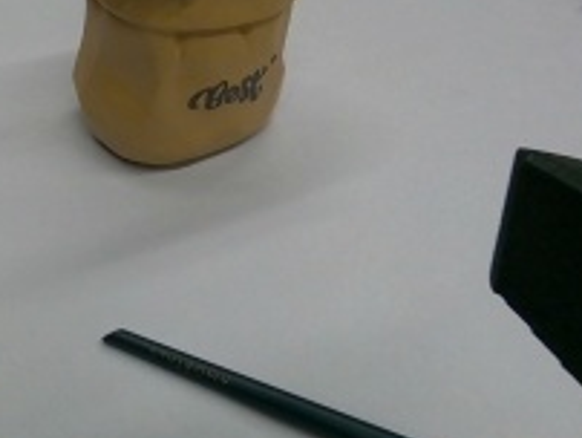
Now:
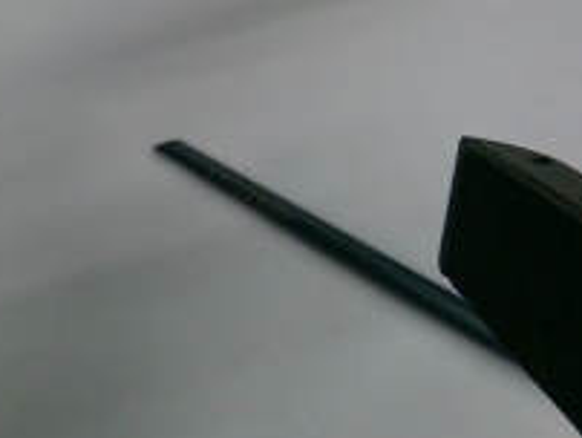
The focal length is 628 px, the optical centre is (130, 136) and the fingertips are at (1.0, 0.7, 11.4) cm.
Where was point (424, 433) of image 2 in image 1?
out of view
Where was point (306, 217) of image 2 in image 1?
[241, 380]
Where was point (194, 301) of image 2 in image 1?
out of view
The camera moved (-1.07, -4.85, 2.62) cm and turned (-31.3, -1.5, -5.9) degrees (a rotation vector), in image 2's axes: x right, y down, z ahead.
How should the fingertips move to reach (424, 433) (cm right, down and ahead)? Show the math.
Match in image 1: out of view, so can't triangulate
Depth by eye ≈ 14.2 cm
Right of the camera = (x - centre x) * depth / focal length = (424 - 130) * 14.2 / 628 = 6.6 cm
Down from the camera = (y - centre y) * depth / focal length = (433 - 136) * 14.2 / 628 = 6.7 cm
From the fingertips = (right, down, depth) - fingertips = (6.6, 6.7, 14.2) - (1.0, 0.7, 11.4) = (5.6, 6.0, 2.8) cm
Between the fingers? no
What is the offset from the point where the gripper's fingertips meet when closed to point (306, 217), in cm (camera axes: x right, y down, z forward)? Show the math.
Match in image 1: (241, 380)
Lens distortion: small
With the camera's turn undone = (241, 380) rotated by (31.3, 1.5, 5.9) degrees = (245, 36)
Parallax in y = 36 - 217 = -181 px
Pixels from centre = 36 - 136 = -100 px
Depth = (focal length * move down - pixels from centre * move ahead) / parallax = (628 * (-4.85) - (-100) * 2.62) / (-181) = (-3045.8 - (-262)) / (-181) = -2783.8 / (-181) = 15.4 cm
Right of the camera = (x - centre x) * depth / focal length = (306 - 130) * 15.4 / 628 = 4.3 cm
Down from the camera = (y - centre y) * depth / focal length = (217 - 136) * 15.4 / 628 = 2.0 cm
From the fingertips = (right, down, depth) - fingertips = (4.3, 2.0, 15.4) - (1.0, 0.7, 11.4) = (3.3, 1.3, 4.0) cm
Between the fingers? no
